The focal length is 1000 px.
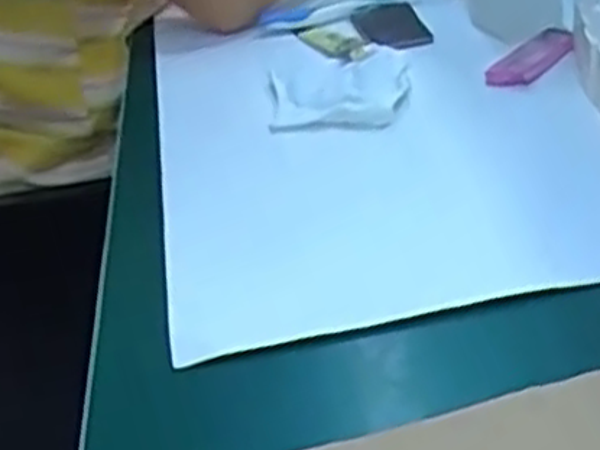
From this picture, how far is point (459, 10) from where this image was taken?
77.6 centimetres

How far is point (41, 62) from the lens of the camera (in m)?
0.81

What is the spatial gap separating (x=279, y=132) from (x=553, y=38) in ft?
0.69

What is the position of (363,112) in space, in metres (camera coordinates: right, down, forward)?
(0.042, -0.074, 0.651)

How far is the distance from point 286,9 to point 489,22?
159 millimetres

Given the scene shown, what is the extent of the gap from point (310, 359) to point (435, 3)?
1.484 ft

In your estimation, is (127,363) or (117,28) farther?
(117,28)

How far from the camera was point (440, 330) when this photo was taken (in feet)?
1.56

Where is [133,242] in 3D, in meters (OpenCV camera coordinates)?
(-0.091, 0.009, 0.565)

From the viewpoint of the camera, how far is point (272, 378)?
1.524 feet

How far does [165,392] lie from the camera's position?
0.47 metres

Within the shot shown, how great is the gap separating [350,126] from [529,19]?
0.21 metres

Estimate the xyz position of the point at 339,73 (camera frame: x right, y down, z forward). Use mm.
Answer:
(27, -107, 702)

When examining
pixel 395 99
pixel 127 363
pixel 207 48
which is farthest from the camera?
pixel 207 48

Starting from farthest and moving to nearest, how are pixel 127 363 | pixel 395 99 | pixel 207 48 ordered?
1. pixel 207 48
2. pixel 395 99
3. pixel 127 363

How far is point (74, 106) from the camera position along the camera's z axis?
0.80 meters

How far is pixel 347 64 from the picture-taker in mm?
709

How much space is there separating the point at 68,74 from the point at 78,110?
2.9 cm

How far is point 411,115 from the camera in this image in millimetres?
667

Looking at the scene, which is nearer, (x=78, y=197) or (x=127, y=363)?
(x=127, y=363)

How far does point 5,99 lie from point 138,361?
1.302ft

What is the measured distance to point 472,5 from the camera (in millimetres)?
770

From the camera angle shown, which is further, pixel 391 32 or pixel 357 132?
pixel 391 32
